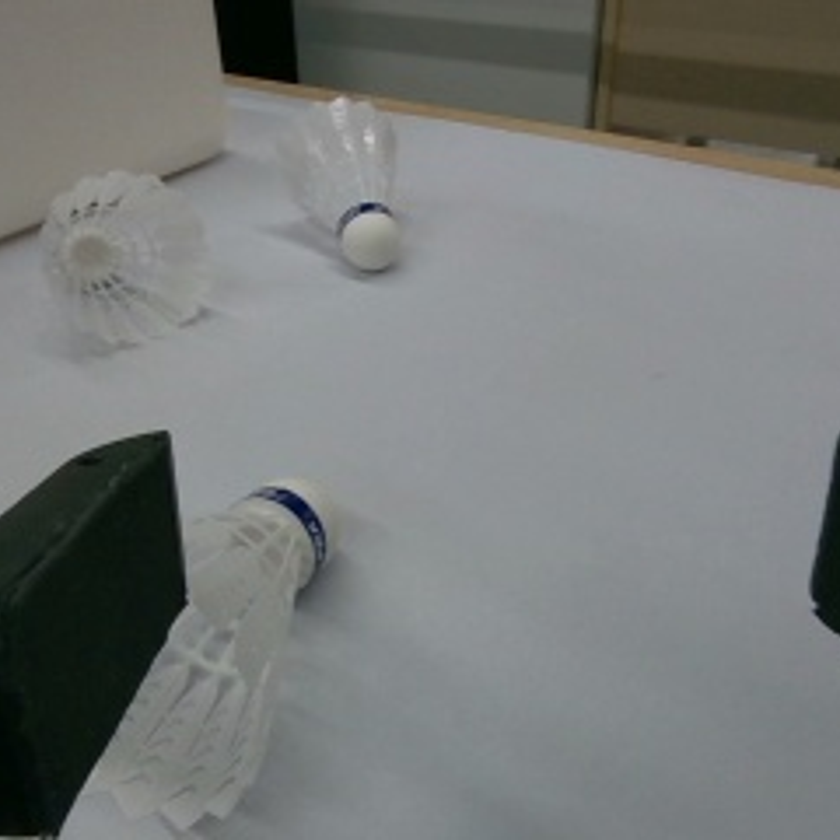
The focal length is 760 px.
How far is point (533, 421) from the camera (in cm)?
24.7
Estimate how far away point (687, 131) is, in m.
1.42
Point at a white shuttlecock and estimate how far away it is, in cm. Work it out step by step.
Location: (334, 148)
Opposite edges: (293, 187), (395, 184)
Size in the image = √((395 - 293)² + (187 - 184)²) = 102 px
Actual size ≈ 4.7 cm
Distance from the camera = focal length × actual size / size in the image = 760 × 4.7 / 102 = 35.0 cm
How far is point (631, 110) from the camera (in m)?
1.46
